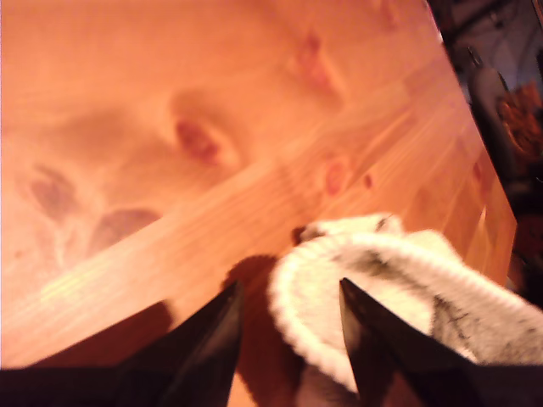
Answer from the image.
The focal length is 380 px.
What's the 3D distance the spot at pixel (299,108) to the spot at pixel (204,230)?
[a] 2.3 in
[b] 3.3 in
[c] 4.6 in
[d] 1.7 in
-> [c]
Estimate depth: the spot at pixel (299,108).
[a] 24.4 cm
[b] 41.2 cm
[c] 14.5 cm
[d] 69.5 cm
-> [a]
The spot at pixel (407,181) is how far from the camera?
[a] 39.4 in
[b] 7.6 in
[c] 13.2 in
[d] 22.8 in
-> [c]
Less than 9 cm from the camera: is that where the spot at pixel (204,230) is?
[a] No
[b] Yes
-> [a]
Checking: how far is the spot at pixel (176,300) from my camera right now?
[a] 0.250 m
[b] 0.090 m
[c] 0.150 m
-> [c]
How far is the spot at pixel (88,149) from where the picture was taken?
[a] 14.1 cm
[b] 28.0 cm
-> [a]
